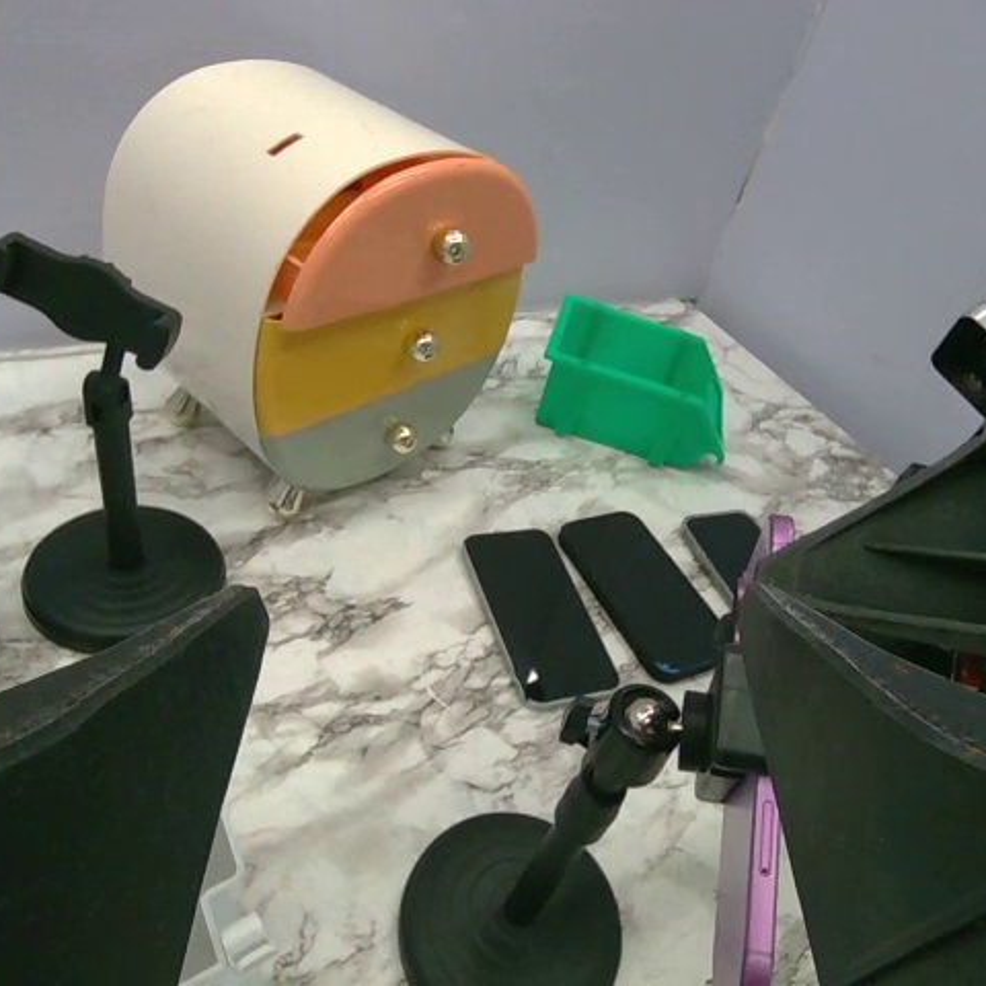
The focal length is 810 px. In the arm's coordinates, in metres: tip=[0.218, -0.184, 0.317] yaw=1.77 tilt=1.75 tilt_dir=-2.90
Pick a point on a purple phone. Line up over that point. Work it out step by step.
Purple phone: at (748, 847)
Spot straight below the gripper: below the image
Offset right in the image ≈ 0.090 m
Offset up in the image ≈ 0.008 m
Image right, in the arm's axes = (cos(yaw), sin(yaw)) = (cos(1.77), sin(1.77)) = (-0.198, 0.980)
Image up, in the arm's axes = (-sin(yaw), cos(yaw)) = (-0.980, -0.198)
Move = offset right × image right + offset up × image up = 0.090 × (-0.198, 0.980) + 0.008 × (-0.980, -0.198) = (-0.026, 0.087) m
New position = tip + move = (0.218, -0.184) + (-0.026, 0.087) = (0.192, -0.097) m
Length of the move = √((-0.026)² + 0.087²) = 0.091 m
Lined up before the move (within 0.02 m)? 0.091 ≥ 0.02, so no
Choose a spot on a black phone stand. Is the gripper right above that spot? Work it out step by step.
Black phone stand: at (128, 563)
Spot straight below the gripper: below the image
Offset right in the image ≈ -0.172 m
Offset up in the image ≈ 0.244 m
Image right, in the arm's axes = (cos(yaw), sin(yaw)) = (cos(1.77), sin(1.77)) = (-0.198, 0.980)
Image up, in the arm's axes = (-sin(yaw), cos(yaw)) = (-0.980, -0.198)
Move = offset right × image right + offset up × image up = -0.172 × (-0.198, 0.980) + 0.244 × (-0.980, -0.198) = (-0.205, -0.217) m
New position = tip + move = (0.218, -0.184) + (-0.205, -0.217) = (0.013, -0.401) m
Length of the move = √((-0.205)² + (-0.217)²) = 0.299 m
Lined up (within 0.02 m)? 0.299 ≥ 0.02, so no
